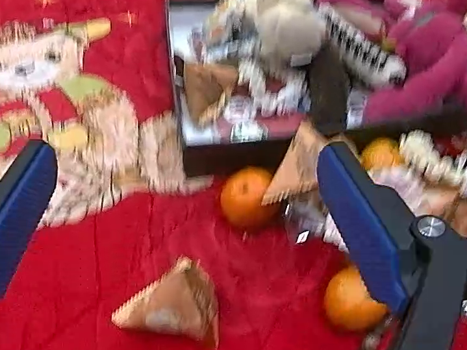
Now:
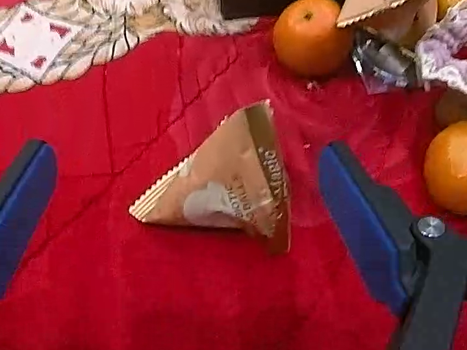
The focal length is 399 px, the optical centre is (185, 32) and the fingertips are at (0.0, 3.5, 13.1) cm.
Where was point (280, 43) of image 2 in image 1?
[225, 204]
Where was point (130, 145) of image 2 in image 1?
[112, 274]
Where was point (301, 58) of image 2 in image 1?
[240, 216]
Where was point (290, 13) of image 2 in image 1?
[232, 184]
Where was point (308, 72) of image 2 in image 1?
[244, 225]
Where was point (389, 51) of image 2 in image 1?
[313, 206]
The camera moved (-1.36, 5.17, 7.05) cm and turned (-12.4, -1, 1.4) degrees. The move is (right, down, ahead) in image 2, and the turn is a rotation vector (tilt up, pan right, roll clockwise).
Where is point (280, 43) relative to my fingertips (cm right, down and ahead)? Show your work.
Same point in image 1: (225, 204)
Lens distortion: too large to triangulate
Depth by eye: about 18.3 cm
Right of the camera = (x - centre x) * depth / focal length = (280 - 185) * 18.3 / 399 = 4.4 cm
Down from the camera = (y - centre y) * depth / focal length = (43 - 32) * 18.3 / 399 = 0.5 cm
Offset = (right, down, depth) - fingertips = (4.4, 0.5, 18.3) - (0.0, 3.5, 13.1) = (4.4, -3.0, 5.2) cm
Would the fingertips close on that exact spot? no
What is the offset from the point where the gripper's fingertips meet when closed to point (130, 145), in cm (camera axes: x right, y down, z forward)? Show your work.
Same point in image 1: (112, 274)
Lens distortion: too large to triangulate
Depth by eye: about 16.0 cm
Right of the camera: about -2.3 cm
Down from the camera: about 4.7 cm
Offset = (right, down, depth) - fingertips = (-2.3, 4.7, 16.0) - (0.0, 3.5, 13.1) = (-2.3, 1.2, 2.9) cm
Would the fingertips close on that exact spot? no
